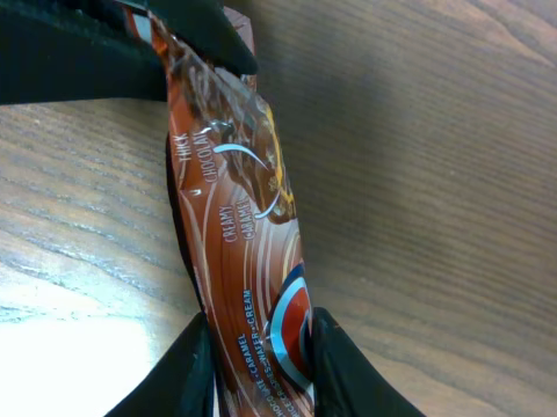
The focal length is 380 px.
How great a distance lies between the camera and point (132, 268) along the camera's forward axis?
0.142 m

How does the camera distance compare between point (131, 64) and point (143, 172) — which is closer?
point (131, 64)

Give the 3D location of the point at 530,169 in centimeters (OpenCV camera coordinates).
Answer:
(12.7, -2.0, 19.6)

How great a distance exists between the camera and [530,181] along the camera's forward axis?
0.195 metres

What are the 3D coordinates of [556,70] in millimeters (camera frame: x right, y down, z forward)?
(150, -75, 210)

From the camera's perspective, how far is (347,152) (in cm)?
17.2

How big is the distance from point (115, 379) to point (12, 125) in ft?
0.343

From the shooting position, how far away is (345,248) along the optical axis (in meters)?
0.165

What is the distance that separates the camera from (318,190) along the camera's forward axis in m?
0.166

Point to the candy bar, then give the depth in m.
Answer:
[237,232], 0.075 m

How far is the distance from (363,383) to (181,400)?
0.030 metres

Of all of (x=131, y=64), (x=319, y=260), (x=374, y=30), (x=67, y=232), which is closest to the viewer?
(x=131, y=64)

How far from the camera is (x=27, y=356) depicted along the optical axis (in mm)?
129

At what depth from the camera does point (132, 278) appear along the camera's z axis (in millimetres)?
142

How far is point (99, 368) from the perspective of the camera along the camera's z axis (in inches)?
5.30

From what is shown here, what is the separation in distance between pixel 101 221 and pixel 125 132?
0.122 ft

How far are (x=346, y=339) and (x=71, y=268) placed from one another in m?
0.110

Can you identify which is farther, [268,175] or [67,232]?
[67,232]
